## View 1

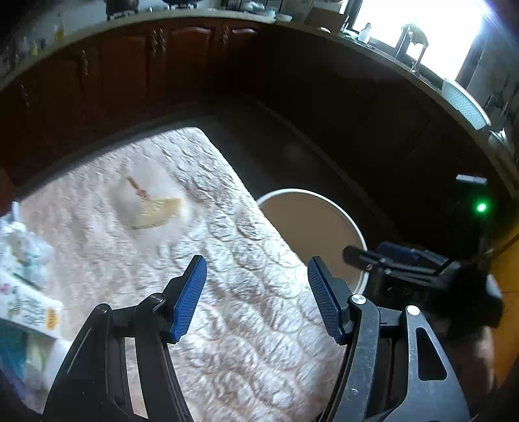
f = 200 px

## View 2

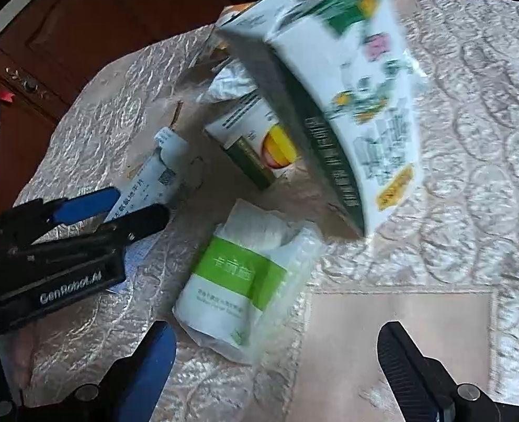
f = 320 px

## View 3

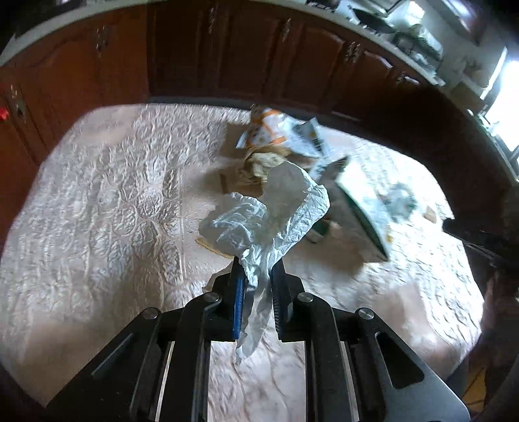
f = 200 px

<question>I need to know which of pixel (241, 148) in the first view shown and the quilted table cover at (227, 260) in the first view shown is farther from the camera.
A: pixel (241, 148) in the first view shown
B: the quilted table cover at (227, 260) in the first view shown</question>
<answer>A</answer>
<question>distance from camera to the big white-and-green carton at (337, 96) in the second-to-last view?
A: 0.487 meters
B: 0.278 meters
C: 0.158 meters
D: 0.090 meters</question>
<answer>D</answer>
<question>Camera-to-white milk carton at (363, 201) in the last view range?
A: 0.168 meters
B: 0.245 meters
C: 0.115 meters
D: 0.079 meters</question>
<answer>A</answer>
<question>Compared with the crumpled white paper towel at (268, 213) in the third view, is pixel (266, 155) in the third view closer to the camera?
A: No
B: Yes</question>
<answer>A</answer>
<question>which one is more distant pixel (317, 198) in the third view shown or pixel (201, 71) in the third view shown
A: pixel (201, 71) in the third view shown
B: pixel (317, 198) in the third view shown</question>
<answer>A</answer>
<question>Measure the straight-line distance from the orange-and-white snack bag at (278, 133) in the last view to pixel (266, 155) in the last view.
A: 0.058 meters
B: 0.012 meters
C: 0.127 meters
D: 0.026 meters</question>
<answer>A</answer>
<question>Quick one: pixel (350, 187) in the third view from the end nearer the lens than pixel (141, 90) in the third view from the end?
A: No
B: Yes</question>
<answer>A</answer>
